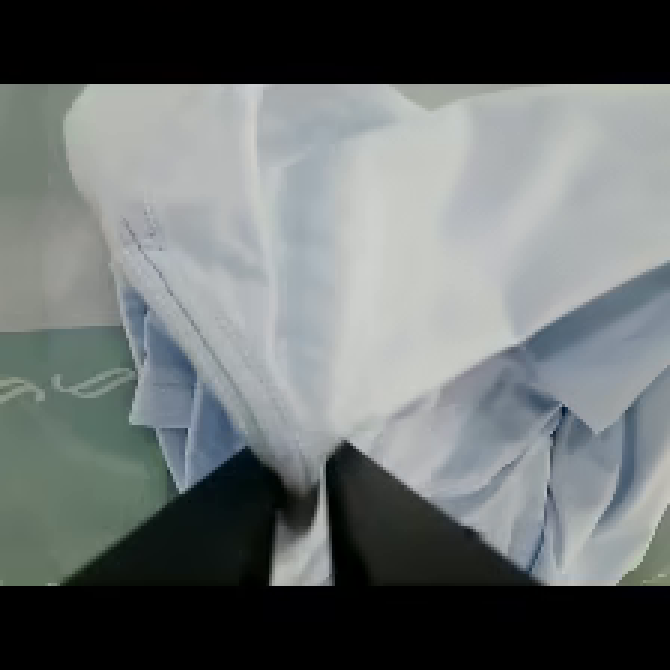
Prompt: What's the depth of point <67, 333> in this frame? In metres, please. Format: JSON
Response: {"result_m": 0.224}

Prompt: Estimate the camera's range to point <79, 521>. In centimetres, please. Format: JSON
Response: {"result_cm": 23.9}

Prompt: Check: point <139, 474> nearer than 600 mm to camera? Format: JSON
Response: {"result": true}

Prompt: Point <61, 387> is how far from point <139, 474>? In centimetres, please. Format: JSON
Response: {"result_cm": 4.4}

